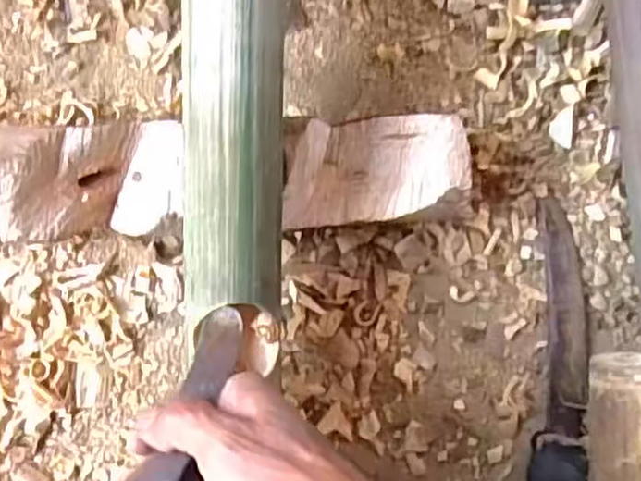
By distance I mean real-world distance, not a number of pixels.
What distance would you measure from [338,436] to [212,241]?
0.184m

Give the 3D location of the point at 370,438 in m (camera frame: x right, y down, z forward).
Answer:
(0.032, 0.137, 0.514)

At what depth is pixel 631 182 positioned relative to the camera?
54.7cm

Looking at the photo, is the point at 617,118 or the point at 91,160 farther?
the point at 617,118

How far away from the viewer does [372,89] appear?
526 mm

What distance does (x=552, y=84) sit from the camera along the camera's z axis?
550mm

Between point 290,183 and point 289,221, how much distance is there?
36 mm

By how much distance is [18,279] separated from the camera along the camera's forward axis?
0.460 metres

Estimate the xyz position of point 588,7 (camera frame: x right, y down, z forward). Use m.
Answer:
(0.192, -0.169, 0.556)

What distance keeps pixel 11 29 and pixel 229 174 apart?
198mm

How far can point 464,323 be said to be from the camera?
1.758 ft

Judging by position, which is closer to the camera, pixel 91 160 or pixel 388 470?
pixel 91 160

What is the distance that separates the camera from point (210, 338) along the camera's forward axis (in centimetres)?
38.9

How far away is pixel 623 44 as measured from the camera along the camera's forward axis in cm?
53.6

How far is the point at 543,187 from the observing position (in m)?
0.548

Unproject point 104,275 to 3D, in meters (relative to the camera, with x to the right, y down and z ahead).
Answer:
(-0.146, 0.023, 0.475)

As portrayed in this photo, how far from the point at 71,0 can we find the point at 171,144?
13.0cm

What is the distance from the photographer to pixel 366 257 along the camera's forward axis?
0.519 m

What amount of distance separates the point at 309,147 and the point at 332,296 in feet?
0.356
